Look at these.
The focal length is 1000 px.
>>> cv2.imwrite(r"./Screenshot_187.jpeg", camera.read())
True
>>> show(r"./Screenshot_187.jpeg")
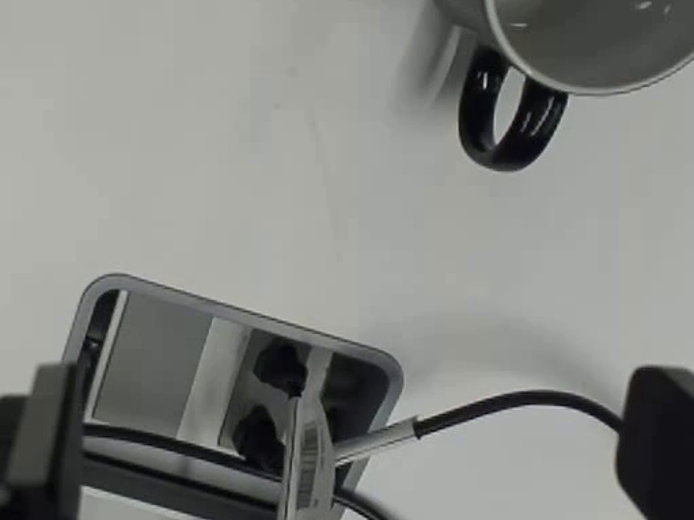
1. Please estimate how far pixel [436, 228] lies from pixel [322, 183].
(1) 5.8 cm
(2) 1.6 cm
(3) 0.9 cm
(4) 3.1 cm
(1)
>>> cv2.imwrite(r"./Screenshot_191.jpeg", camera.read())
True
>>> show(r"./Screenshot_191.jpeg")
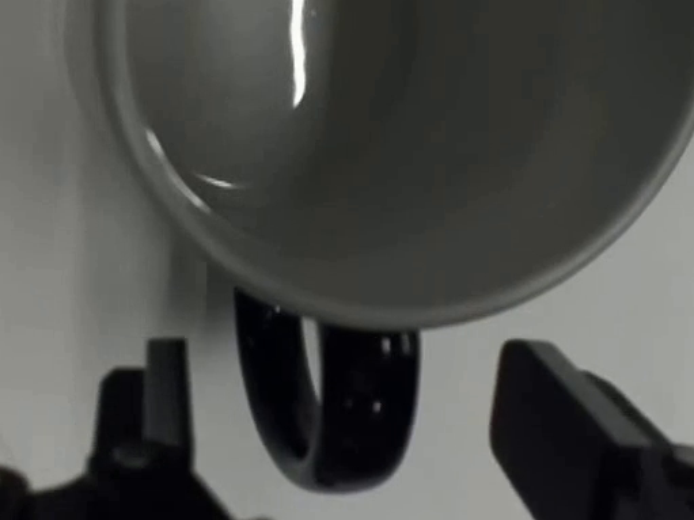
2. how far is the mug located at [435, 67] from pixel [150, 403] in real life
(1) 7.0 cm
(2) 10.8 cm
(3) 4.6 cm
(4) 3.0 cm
(2)
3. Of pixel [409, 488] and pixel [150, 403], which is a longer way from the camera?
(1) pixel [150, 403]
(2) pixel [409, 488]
(2)
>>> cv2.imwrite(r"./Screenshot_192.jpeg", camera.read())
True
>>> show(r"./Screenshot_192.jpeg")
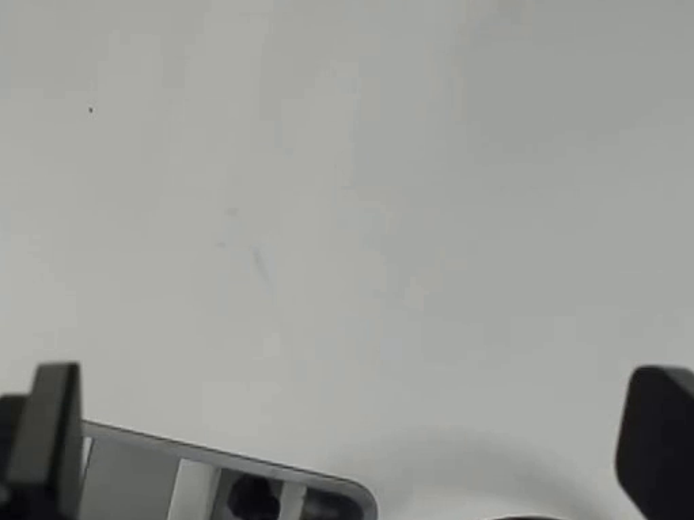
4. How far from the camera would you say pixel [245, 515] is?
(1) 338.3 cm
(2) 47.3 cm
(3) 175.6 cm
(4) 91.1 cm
(2)
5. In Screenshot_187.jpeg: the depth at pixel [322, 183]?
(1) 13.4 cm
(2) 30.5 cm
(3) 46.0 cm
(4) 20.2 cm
(3)
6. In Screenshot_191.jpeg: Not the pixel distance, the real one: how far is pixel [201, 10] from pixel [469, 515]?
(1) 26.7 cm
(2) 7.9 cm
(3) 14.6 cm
(3)
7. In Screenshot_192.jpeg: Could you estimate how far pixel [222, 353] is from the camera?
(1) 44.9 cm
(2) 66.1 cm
(1)
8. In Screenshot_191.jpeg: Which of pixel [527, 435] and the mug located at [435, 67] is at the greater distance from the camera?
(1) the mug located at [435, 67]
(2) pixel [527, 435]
(1)
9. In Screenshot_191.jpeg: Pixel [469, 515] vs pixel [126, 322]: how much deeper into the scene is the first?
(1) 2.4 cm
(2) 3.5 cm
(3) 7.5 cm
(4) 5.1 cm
(2)
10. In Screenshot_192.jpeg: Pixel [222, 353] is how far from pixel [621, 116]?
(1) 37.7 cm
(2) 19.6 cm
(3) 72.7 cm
(2)
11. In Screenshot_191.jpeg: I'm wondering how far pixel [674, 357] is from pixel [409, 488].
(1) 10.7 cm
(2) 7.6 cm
(2)
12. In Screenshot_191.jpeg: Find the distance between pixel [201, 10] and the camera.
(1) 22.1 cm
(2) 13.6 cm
(1)
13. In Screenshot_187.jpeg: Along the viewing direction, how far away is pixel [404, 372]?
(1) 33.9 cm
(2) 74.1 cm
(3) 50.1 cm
(3)
